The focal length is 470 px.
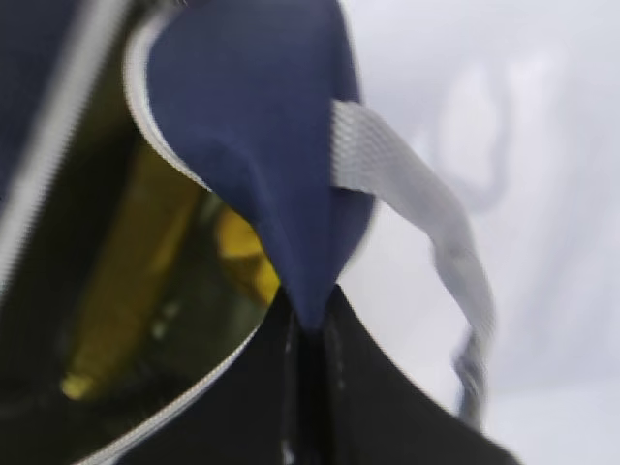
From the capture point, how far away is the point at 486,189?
0.337 metres

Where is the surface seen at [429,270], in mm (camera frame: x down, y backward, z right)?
(39, -335, 83)

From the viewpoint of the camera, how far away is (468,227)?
333 mm

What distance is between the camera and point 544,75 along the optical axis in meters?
0.342

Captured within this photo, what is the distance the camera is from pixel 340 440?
63mm

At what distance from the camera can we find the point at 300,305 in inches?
3.87

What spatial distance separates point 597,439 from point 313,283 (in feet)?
0.999

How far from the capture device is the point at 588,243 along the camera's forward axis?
1.061 ft

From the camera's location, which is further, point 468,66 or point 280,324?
point 468,66

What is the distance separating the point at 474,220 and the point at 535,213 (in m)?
0.041

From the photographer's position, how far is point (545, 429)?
312mm

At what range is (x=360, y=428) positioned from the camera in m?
0.063

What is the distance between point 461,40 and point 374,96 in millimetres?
75

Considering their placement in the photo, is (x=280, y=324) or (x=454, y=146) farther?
(x=454, y=146)

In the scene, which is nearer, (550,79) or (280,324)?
(280,324)

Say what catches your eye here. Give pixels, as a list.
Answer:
- long yellow banana (131, 257)
- pear (242, 253)

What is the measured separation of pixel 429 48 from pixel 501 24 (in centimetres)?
5.4

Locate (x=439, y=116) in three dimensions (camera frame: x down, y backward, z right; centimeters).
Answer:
(-7.2, -34.8, 9.3)
